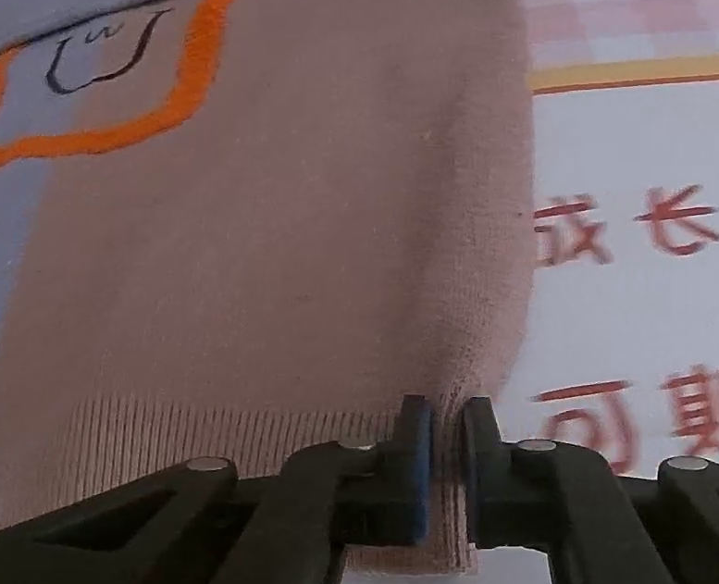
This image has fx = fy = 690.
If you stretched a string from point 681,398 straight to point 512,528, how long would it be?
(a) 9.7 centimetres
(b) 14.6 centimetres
a

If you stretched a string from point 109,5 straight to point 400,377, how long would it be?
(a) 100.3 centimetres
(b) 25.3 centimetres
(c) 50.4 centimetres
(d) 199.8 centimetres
b

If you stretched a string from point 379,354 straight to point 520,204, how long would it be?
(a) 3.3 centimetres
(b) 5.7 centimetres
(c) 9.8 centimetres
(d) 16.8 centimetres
b

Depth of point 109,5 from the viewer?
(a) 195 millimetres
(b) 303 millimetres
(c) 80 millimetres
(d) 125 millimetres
b

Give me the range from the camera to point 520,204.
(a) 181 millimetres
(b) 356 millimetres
a

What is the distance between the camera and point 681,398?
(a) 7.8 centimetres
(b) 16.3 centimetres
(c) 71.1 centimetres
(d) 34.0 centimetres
b

